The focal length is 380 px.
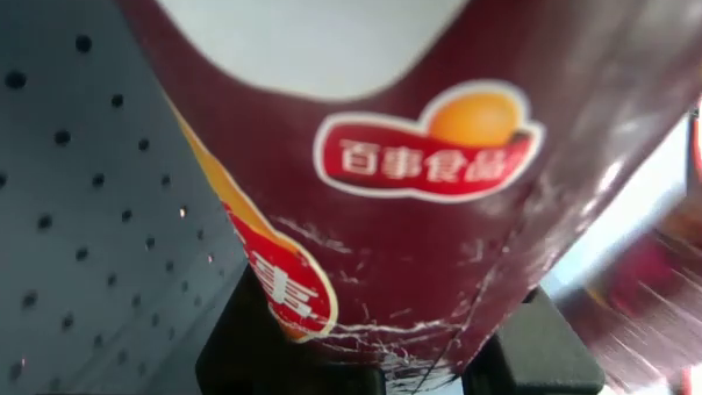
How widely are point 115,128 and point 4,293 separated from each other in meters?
0.075

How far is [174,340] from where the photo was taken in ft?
0.801

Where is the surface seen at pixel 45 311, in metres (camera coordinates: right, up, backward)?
(-0.130, -0.049, -0.157)

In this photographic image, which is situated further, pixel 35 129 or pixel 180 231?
pixel 180 231

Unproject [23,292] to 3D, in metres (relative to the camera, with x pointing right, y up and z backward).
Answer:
(-0.129, -0.037, -0.146)

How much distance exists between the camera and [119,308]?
0.633ft

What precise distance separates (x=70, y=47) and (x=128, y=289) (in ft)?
0.396

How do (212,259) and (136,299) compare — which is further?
(212,259)

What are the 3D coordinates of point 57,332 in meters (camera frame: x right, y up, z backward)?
(-0.132, -0.061, -0.166)

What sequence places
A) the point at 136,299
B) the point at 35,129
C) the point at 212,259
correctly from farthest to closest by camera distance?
1. the point at 212,259
2. the point at 136,299
3. the point at 35,129

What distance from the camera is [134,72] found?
0.501ft

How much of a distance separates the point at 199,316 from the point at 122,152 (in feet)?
0.460

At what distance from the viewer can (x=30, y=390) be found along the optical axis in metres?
0.165

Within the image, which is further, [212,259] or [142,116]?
[212,259]

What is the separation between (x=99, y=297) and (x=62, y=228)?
4.7 centimetres

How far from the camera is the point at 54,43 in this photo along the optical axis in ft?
0.407

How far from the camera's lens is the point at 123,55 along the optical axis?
0.479 ft

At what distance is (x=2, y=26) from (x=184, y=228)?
12.3cm

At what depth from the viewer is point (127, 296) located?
0.195 metres

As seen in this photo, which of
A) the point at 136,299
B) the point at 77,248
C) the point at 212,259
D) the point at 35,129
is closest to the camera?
the point at 35,129

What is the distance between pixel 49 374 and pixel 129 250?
65 mm

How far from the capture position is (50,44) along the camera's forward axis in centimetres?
12.3

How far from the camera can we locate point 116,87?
14.8cm
